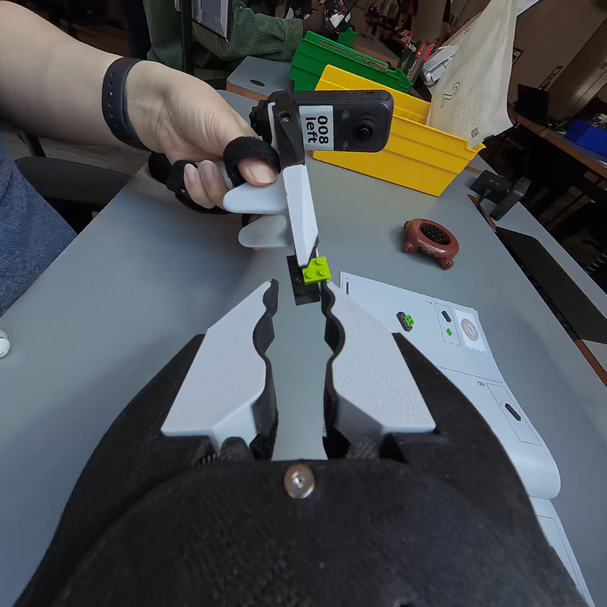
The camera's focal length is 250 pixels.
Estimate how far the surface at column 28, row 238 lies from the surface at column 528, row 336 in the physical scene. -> About 19.9 inches
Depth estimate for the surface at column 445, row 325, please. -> About 11.3 inches
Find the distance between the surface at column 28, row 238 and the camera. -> About 7.4 inches
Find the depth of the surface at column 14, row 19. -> About 8.8 inches
